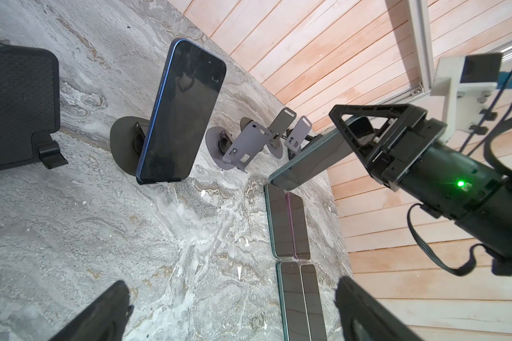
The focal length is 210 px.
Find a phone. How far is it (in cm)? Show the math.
Location: (193, 77)
Opposite edges: (164, 181), (201, 48)
Apparent size = sqrt((201 - 164)**2 + (181 - 48)**2) = 138 px
Physical size ~ 14.1 cm
Depth = focal length * physical size / apparent size = 210 * 14.1 / 138 = 21.5 cm
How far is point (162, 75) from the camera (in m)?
0.194
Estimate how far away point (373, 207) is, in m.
0.721
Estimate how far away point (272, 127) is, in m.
0.428
